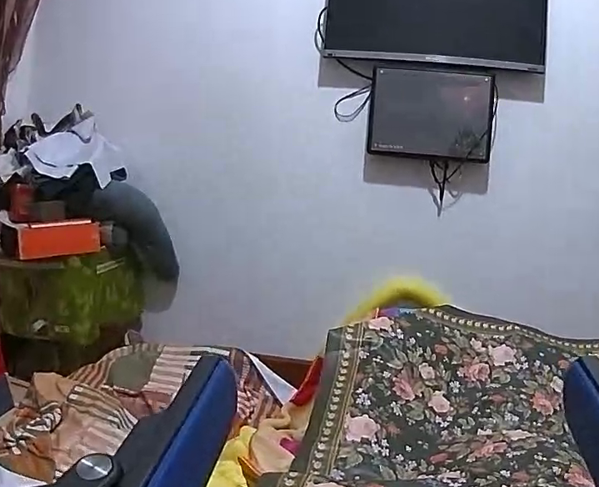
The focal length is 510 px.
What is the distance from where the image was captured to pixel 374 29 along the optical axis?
4.924 ft

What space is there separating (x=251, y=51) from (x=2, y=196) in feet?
3.26

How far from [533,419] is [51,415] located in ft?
2.88

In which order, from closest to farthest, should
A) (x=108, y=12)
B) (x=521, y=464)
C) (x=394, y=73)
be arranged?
(x=521, y=464), (x=394, y=73), (x=108, y=12)

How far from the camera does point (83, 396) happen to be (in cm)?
95.6

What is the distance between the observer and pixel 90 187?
1537 millimetres

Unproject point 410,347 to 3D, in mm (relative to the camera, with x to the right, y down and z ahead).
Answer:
(197, 189, 900)

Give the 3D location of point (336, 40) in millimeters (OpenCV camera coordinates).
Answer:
(99, -642, 1538)

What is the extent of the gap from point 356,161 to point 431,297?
51.1 centimetres

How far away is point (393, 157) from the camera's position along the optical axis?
160.9cm

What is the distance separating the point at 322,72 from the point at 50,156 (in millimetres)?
943

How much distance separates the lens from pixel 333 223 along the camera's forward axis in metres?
1.69

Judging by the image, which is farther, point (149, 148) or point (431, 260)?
point (149, 148)

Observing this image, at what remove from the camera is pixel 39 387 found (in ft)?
3.10

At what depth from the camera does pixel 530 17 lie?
1.37 metres

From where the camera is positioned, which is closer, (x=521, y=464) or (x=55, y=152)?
(x=521, y=464)

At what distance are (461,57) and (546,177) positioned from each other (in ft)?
1.54

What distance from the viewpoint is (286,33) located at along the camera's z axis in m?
1.63

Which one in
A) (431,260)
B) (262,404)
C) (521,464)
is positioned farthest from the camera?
(431,260)

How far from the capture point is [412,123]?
1507mm

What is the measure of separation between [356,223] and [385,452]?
3.457 feet

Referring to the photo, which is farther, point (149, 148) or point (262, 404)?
point (149, 148)

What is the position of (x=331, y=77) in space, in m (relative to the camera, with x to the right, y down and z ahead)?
(0.092, -0.541, 1.622)
